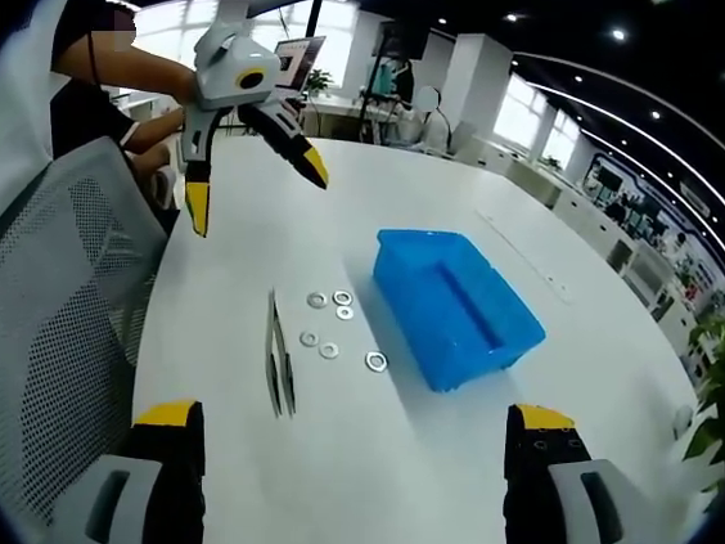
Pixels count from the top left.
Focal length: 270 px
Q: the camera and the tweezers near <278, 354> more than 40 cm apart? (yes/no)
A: No.
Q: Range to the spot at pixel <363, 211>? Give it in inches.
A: Approx. 16.7 in.
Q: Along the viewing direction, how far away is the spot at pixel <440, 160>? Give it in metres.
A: Approx. 0.925 m.
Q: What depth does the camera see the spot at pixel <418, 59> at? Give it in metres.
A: Approx. 1.437 m.
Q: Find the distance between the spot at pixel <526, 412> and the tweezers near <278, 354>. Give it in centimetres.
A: Approx. 17.7 cm.
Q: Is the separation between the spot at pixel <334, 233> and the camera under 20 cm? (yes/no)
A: No.
